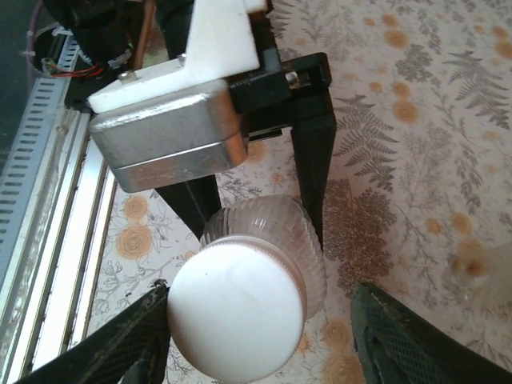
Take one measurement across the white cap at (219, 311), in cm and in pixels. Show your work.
Real size: about 3.8 cm
Edge pixels: (168, 311), (305, 311)
Size in the image = 305 - 168 = 137 px
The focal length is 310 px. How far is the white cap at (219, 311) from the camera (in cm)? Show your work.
Distance from the camera = focal length * real size / size in the image = 310 * 3.8 / 137 = 8.6 cm
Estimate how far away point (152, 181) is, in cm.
9.2
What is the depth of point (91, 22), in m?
0.365
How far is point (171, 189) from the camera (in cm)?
15.6
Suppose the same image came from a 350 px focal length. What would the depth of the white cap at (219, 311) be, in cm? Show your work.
Distance from the camera = focal length * real size / size in the image = 350 * 3.8 / 137 = 9.7 cm
